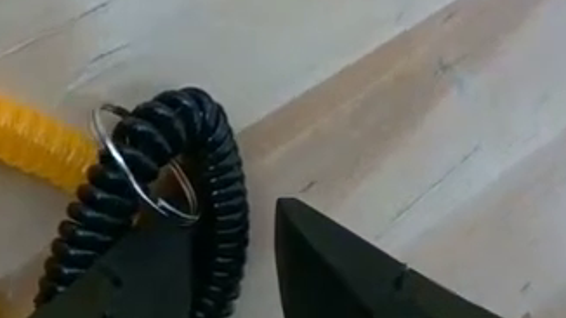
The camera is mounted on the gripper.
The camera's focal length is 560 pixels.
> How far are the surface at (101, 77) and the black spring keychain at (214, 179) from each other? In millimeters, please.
26 mm
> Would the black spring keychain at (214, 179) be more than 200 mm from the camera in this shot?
no
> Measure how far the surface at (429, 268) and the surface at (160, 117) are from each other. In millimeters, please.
76 mm
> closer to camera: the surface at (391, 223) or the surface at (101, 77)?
the surface at (101, 77)
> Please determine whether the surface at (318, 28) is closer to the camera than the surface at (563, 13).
yes
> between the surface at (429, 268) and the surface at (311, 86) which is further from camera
the surface at (429, 268)
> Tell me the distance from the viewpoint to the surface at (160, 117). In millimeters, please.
90 mm
